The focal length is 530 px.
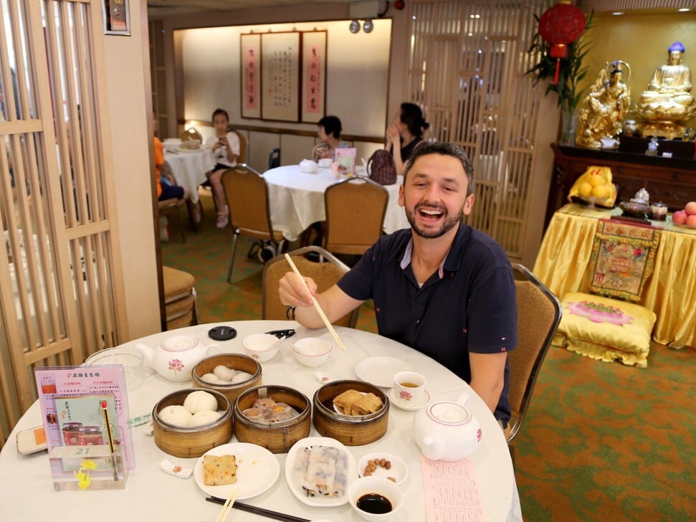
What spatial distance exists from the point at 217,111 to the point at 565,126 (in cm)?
367

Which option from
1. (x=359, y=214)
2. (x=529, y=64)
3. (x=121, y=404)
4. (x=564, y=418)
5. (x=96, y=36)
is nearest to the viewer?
(x=121, y=404)

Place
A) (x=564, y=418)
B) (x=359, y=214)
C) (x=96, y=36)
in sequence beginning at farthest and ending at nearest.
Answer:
(x=359, y=214) > (x=564, y=418) > (x=96, y=36)

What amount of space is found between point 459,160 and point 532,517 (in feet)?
4.49

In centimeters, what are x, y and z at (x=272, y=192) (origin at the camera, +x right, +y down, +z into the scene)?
(-58, -52, 404)

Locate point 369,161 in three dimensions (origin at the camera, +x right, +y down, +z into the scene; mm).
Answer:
(174, -804, 4277)

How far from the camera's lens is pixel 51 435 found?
40.3 inches

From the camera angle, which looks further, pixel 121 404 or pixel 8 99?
pixel 8 99

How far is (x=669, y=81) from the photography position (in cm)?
388

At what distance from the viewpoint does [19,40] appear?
1.52 meters

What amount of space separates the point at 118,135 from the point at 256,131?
17.8ft

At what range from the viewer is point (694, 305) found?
327cm

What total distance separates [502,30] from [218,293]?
3267 mm

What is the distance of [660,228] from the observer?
3366mm

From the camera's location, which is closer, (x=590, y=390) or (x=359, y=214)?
(x=590, y=390)

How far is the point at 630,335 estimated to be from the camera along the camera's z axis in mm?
3139

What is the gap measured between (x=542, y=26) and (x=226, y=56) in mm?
4624

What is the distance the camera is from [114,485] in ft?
3.38

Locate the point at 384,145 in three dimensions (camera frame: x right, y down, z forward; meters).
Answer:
(0.40, -1.27, 5.83)

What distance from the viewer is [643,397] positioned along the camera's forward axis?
2.83 meters

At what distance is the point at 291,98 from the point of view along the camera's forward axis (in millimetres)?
6672

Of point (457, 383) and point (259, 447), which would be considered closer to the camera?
point (259, 447)

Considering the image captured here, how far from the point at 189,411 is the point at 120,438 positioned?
0.16 m
